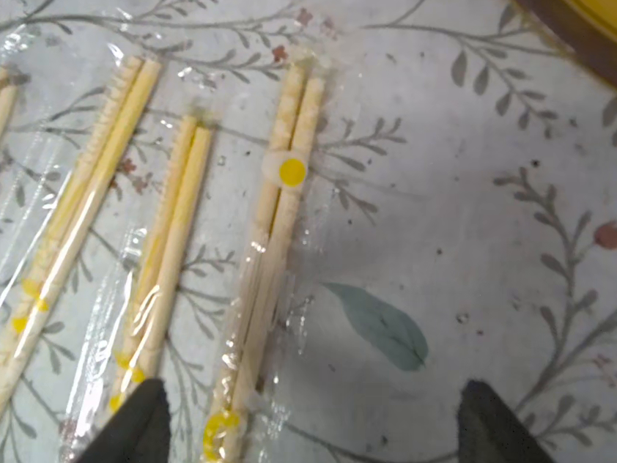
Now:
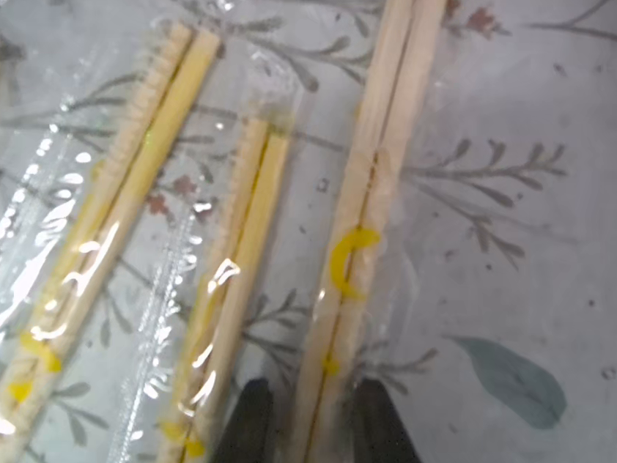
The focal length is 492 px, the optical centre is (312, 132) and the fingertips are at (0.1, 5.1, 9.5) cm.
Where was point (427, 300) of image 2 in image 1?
[306, 252]
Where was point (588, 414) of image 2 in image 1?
[449, 357]
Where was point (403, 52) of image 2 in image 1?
[273, 56]
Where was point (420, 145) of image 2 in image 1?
[291, 126]
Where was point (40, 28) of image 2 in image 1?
[41, 62]
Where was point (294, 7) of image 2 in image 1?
[199, 32]
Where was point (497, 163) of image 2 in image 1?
[349, 135]
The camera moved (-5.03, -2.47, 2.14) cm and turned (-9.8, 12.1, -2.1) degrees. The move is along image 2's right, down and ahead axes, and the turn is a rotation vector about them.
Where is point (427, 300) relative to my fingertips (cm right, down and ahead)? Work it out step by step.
Match in image 1: (306, 252)
Lens distortion: small
Without the rotation = (306, 252) rotated by (9.8, -12.1, 2.1) degrees = (199, 165)
Shift in x = 199 - 427 = -228 px
Pixels from centre = 199 - 312 = -113 px
Depth = (focal length * move right - pixels from centre * move ahead) / shift = (492 * (-5.03) - (-113) * 2.14) / (-228) = (-2474.76 - (-241.82)) / (-228) = -2232.94 / (-228) = 9.8 cm
Right of the camera ~ 2.3 cm
Down from the camera ~ 3.1 cm
From the fingertips = (right, down, depth) - fingertips = (2.3, 3.1, 9.8) - (0.1, 5.1, 9.5) = (2.2, -2.0, 0.3) cm
Between the fingers? maybe
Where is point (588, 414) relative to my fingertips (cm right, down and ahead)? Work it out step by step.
Match in image 1: (449, 357)
Lens distortion: small
Without the rotation = (449, 357) rotated by (9.8, -12.1, 2.1) degrees = (331, 259)
Shift in x = 331 - 588 = -257 px
Pixels from centre = 331 - 312 = 19 px
Depth = (focal length * move right - pixels from centre * move ahead) / shift = (492 * (-5.03) - 19 * 2.14) / (-257) = (-2474.76 - 40.66) / (-257) = -2515.42 / (-257) = 9.8 cm
Right of the camera ~ 5.5 cm
Down from the camera ~ 5.2 cm
From the fingertips = (right, down, depth) - fingertips = (5.5, 5.2, 9.8) - (0.1, 5.1, 9.5) = (5.4, 0.1, 0.3) cm
Between the fingers? no
